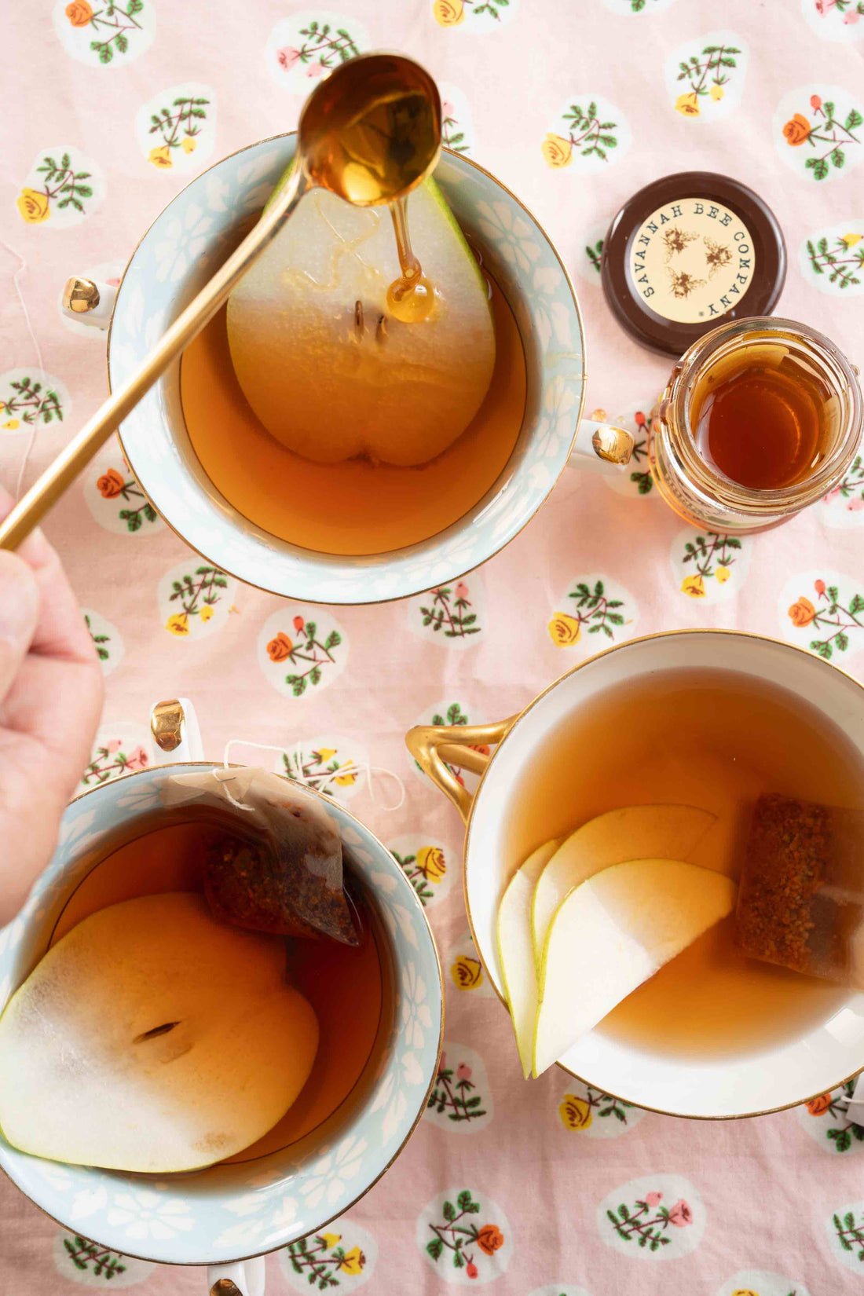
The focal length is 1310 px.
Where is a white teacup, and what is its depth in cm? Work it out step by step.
Position in the image: (171, 446)
Opposite edges: (74, 318), (630, 438)
Span in the image = √((630 - 74)² + (438 - 318)²) = 569 px
True span ≈ 13.2 cm
Depth = focal length · true span / span in the image = 1310 · 13.2 / 569 = 30.4 cm
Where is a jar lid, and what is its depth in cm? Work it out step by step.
Position in the image: (690, 259)
Opposite edges: (609, 305), (772, 213)
Span in the image = √((772 - 609)² + (305 - 213)²) = 187 px
True span ≈ 4.9 cm
Depth = focal length · true span / span in the image = 1310 · 4.9 / 187 = 34.3 cm
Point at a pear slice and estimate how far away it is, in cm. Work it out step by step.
Position in the image: (357, 338)
Opposite edges: (321, 191), (402, 466)
Span in the image = √((402 - 321)² + (466 - 191)²) = 287 px
True span ≈ 7.0 cm
Depth = focal length · true span / span in the image = 1310 · 7.0 / 287 = 32.0 cm
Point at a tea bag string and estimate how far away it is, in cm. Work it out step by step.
Position in the image: (316, 777)
Opposite edges: (221, 759), (404, 787)
Span in the image = √((404 - 221)² + (787 - 759)²) = 185 px
True span ≈ 4.8 cm
Depth = focal length · true span / span in the image = 1310 · 4.8 / 185 = 34.0 cm
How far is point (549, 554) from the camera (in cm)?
34.4
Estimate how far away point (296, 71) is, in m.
0.341
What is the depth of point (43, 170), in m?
0.342
